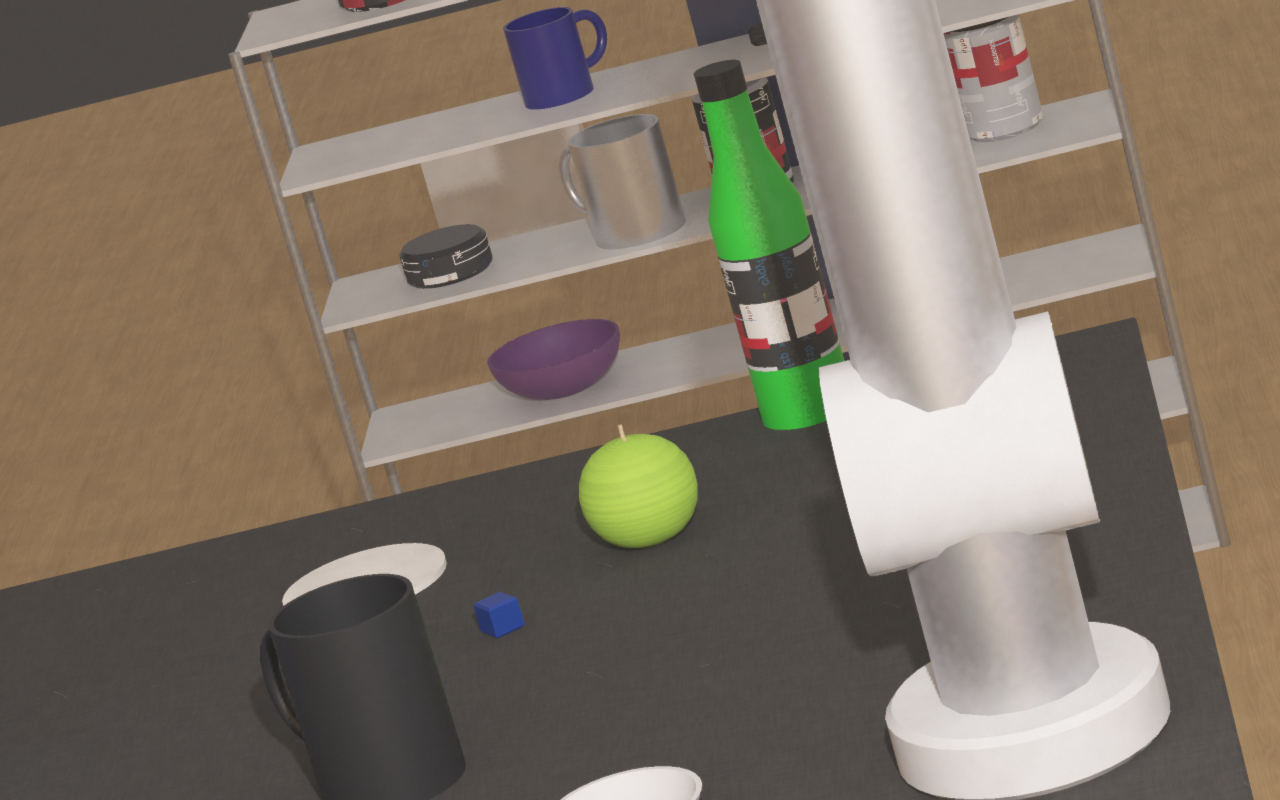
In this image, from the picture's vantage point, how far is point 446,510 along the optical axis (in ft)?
9.211

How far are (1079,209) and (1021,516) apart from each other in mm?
3202

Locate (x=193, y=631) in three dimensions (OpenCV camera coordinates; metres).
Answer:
(-0.274, 0.142, 2.718)

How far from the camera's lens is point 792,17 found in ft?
6.827

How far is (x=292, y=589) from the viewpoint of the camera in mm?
2730

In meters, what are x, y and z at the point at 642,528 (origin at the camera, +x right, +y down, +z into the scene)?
(0.001, 0.076, 2.616)

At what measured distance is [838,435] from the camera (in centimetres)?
213.8

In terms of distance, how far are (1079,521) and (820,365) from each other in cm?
62.6

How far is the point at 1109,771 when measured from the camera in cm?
217.3

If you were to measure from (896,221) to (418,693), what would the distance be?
16.71 inches

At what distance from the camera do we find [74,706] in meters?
2.648

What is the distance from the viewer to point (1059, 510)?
2.144 meters

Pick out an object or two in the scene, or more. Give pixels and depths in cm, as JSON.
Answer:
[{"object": "block", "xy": [499, 614], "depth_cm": 256.5}]

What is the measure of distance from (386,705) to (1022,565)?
380 mm

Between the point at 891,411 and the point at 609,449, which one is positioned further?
the point at 609,449

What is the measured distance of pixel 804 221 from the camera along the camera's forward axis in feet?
9.040

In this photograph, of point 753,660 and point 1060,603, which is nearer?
point 1060,603

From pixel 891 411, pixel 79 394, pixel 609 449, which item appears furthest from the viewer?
pixel 79 394
